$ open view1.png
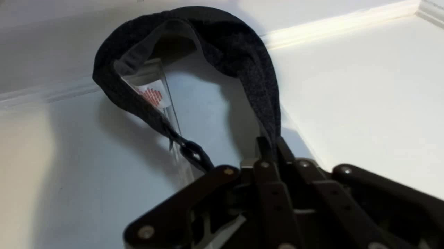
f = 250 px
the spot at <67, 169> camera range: 23 cm
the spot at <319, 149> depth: 23 cm
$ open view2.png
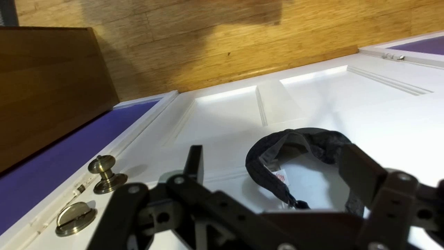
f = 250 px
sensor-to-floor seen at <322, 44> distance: 137 cm
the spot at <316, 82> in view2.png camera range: 104 cm
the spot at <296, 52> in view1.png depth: 32 cm
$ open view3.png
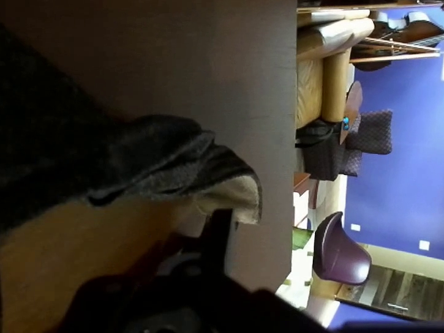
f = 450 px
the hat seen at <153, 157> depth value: 18 cm
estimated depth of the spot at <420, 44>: 267 cm
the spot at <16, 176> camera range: 13 cm
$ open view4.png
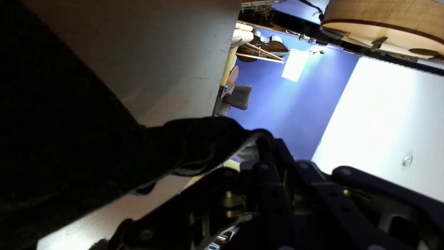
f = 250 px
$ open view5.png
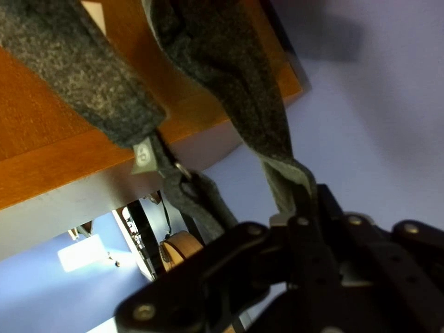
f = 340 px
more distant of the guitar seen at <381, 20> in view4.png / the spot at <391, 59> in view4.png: the spot at <391, 59> in view4.png
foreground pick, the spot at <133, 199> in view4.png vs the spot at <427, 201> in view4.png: the spot at <427, 201> in view4.png
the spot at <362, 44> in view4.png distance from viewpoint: 60 cm
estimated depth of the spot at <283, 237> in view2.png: 7 cm
